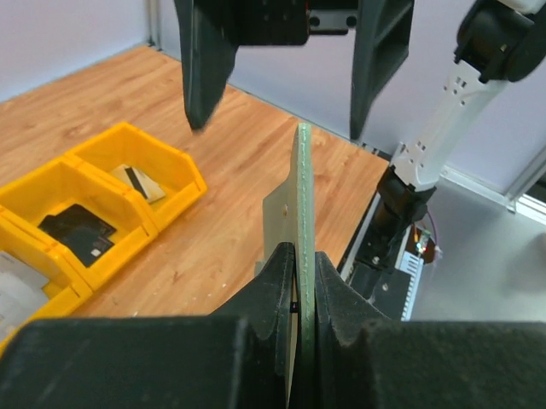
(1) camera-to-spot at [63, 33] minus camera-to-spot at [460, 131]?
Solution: approximately 315mm
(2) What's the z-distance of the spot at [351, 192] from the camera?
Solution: approximately 753mm
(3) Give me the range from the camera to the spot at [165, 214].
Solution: approximately 580mm
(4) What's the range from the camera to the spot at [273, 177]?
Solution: approximately 740mm
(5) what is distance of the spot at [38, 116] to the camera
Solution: approximately 740mm
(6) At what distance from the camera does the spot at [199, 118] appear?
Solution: approximately 156mm
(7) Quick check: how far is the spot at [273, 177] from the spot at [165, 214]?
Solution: approximately 241mm
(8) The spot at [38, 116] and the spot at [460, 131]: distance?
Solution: approximately 751mm
